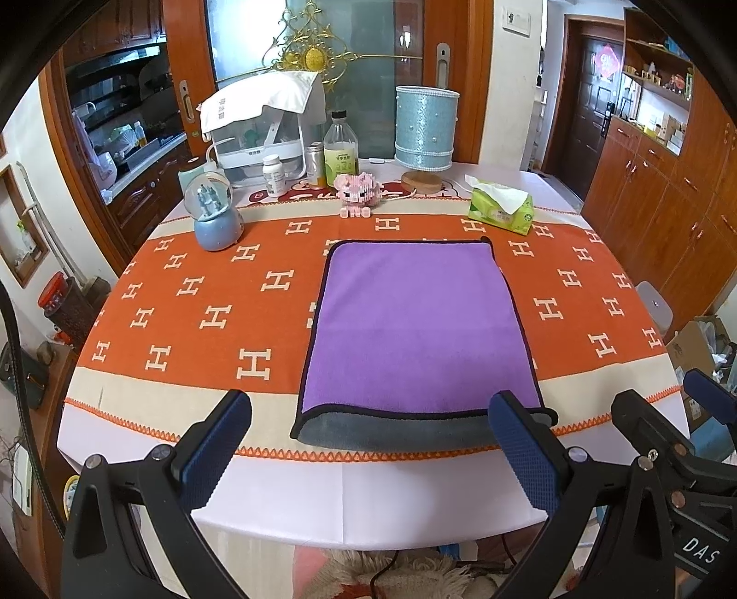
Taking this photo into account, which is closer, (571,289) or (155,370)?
(155,370)

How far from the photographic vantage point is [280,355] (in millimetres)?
349

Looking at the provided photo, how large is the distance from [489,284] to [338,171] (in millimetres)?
383

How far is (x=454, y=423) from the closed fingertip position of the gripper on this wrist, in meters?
0.19

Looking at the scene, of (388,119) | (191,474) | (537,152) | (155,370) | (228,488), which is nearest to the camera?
(191,474)

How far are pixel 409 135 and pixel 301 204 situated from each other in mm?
280

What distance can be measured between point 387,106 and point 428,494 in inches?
35.35

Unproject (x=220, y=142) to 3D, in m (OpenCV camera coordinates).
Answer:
(-0.332, -0.387, 0.497)

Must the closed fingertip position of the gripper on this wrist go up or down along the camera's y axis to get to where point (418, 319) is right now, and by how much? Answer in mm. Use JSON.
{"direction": "up", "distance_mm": 26}

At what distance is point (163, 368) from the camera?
1.088 ft

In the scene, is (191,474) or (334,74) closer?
(191,474)

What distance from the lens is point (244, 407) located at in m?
0.10

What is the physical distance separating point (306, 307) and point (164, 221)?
56.3 centimetres

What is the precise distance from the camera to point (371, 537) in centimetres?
21.5

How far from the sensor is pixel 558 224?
1.778 ft

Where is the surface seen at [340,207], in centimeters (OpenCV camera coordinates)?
(-5.6, -22.0, 56.8)

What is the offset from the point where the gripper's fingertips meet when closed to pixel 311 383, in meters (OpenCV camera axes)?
(-0.064, 0.048, 0.189)

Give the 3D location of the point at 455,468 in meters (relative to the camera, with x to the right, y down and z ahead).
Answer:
(0.094, 0.165, 0.256)

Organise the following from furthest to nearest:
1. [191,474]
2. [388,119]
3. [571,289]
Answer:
[388,119], [571,289], [191,474]

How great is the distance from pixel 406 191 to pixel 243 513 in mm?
669

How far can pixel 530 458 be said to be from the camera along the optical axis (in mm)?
72

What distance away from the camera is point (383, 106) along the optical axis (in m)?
0.67

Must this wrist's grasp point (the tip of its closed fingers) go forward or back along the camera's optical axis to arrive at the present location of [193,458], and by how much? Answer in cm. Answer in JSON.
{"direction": "back", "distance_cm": 6.6}

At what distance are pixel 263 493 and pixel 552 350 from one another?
16.03 inches

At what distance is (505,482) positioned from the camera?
23.9 cm

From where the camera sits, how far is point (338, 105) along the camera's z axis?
0.66 m

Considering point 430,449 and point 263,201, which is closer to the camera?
point 430,449
